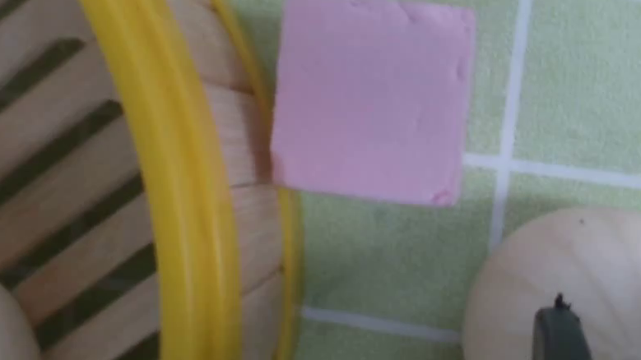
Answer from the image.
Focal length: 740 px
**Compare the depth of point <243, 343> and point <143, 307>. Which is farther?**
point <143, 307>

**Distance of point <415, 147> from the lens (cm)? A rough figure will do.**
around 14 cm

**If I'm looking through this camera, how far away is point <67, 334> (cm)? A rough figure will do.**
around 17 cm

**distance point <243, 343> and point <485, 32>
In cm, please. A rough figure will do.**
around 9 cm

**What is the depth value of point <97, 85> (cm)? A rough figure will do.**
around 16 cm

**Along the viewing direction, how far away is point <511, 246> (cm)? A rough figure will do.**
around 15 cm

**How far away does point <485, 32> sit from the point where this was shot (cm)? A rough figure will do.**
around 17 cm

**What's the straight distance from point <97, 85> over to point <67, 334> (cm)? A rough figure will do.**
around 5 cm

